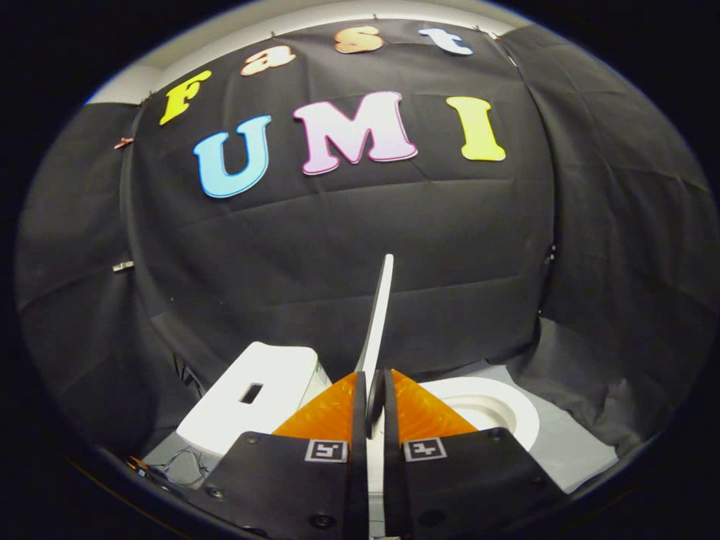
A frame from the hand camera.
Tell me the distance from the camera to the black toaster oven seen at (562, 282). Not in view.
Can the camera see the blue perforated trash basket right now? No.
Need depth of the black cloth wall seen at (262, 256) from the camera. Approx. 77 cm.
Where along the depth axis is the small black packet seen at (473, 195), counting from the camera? No small black packet in view.
